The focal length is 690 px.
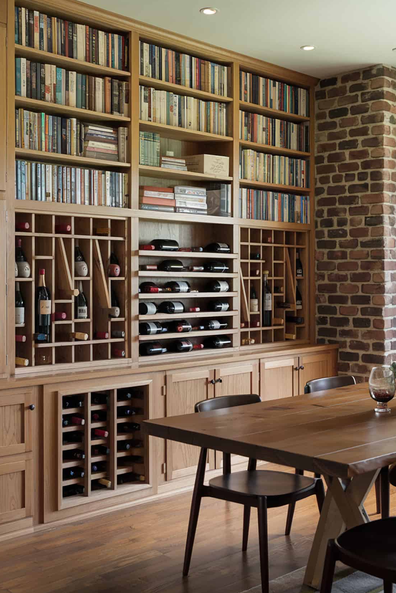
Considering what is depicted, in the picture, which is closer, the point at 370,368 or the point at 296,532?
the point at 296,532

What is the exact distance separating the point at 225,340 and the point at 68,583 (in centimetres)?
243

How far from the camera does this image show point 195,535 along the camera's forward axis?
12.5 feet

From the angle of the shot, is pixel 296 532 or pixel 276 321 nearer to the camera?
pixel 296 532

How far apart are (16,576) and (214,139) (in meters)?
3.37

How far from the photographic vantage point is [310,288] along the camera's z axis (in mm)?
5984

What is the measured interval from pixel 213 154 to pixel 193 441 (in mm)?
3166

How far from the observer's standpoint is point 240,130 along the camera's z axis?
5.38 m

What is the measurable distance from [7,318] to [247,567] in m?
1.87

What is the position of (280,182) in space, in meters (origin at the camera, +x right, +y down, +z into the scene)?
(0.69, -0.95, 5.75)

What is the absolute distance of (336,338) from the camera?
5855 mm

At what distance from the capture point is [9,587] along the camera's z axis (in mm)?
3165

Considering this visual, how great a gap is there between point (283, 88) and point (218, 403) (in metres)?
3.25

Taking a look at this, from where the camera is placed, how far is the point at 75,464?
4151 millimetres

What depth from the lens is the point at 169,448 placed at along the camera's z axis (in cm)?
460

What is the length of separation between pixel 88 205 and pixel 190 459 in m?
1.86

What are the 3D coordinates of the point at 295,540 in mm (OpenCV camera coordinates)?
(525, 1318, 3715)

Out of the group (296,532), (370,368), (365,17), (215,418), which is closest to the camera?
(215,418)

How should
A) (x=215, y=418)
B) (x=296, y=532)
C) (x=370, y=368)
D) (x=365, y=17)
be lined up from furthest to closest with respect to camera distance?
(x=370, y=368)
(x=365, y=17)
(x=296, y=532)
(x=215, y=418)

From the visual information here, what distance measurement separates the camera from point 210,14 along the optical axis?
449 cm

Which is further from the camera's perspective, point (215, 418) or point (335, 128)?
point (335, 128)

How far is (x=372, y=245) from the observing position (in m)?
5.60

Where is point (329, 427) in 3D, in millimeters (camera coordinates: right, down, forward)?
(547, 544, 2862)
